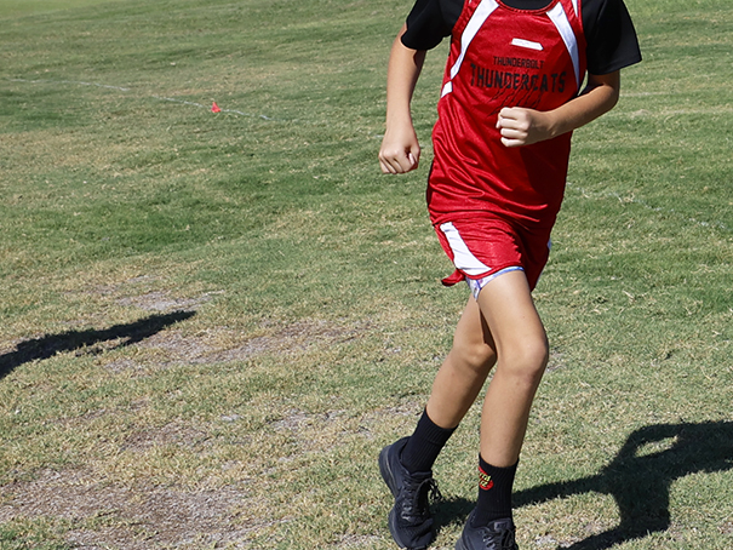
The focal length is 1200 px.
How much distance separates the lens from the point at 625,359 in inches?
231

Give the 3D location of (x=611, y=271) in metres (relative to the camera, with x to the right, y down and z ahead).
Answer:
(1.51, -0.02, 7.53)

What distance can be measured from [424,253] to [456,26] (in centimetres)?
467

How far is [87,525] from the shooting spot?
4.25 metres

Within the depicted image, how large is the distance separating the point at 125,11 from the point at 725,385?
28.2 m

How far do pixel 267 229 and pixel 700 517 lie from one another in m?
5.95

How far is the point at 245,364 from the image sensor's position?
6.13 meters

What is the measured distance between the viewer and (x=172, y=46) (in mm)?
25024

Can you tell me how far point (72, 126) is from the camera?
15752 millimetres

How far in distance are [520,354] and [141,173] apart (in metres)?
9.07

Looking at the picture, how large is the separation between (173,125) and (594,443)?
11168 mm

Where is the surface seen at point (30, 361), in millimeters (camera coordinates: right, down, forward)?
(-1818, 471, 6437)

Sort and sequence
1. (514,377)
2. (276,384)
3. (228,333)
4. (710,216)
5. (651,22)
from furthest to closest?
(651,22) → (710,216) → (228,333) → (276,384) → (514,377)

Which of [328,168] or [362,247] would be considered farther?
[328,168]

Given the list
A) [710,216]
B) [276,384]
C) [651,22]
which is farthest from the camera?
[651,22]

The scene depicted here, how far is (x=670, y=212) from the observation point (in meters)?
8.82

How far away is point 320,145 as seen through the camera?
1274cm

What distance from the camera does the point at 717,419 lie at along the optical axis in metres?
5.00

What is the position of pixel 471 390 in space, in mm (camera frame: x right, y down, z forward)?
(348, 383, 4033)

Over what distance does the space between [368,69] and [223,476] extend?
15.1 meters

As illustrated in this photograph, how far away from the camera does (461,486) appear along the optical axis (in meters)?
4.52

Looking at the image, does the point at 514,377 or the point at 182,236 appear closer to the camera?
the point at 514,377

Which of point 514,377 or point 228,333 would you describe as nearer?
point 514,377
